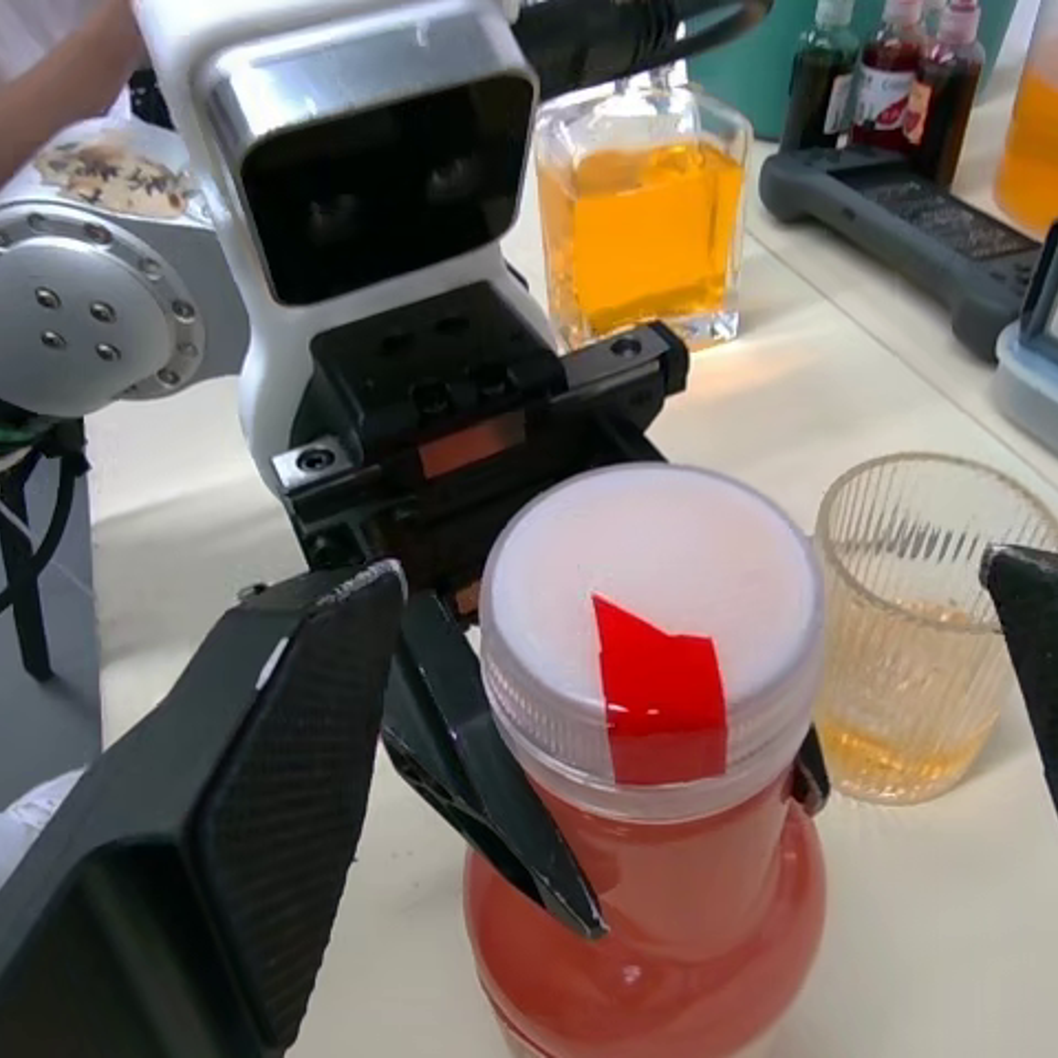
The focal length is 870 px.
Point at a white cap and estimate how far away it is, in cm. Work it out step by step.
Pixel: (673, 545)
Opposite edges: (652, 463), (652, 821)
Span in the image = 821 - 463 = 358 px
True span ≈ 4.1 cm
Depth = focal length * true span / span in the image = 870 * 4.1 / 358 = 10.0 cm
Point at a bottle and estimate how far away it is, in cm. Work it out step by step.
Pixel: (825, 60)
Opposite edges: (791, 70), (852, 80)
Span in the image = sqrt((852 - 791)^2 + (80 - 70)^2) = 62 px
True span ≈ 3.9 cm
Depth = focal length * true span / span in the image = 870 * 3.9 / 62 = 54.7 cm
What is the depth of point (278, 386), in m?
0.14
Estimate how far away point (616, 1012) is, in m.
0.13
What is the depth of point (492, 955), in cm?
13.0
